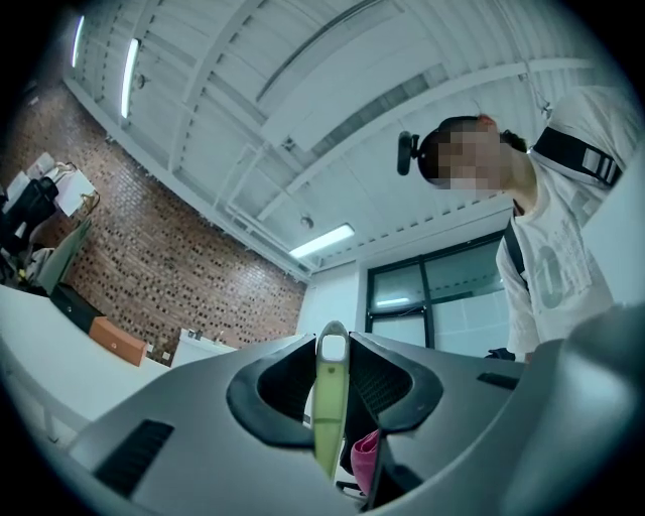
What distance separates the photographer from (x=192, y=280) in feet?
5.701

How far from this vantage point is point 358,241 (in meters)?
2.662

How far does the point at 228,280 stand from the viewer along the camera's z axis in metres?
2.146

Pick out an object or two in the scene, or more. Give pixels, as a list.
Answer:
- toilet brush [329, 423]

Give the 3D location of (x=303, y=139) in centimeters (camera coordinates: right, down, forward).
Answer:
(-23.3, -109.6, 118.3)

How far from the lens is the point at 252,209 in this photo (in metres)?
2.361

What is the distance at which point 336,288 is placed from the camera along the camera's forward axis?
275.3cm

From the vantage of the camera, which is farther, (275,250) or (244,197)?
(275,250)

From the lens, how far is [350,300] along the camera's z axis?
2.387 meters

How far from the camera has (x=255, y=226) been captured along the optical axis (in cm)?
237.0

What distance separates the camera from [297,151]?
5.155 ft

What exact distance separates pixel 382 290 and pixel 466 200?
1897 mm

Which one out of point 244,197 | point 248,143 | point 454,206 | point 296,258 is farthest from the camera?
point 296,258

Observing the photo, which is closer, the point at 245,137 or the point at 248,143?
the point at 248,143

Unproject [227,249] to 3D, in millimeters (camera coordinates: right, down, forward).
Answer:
(-1690, -154, 2256)

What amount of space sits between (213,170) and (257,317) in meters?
2.478

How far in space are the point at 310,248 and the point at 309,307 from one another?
128.8 cm

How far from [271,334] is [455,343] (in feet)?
9.012
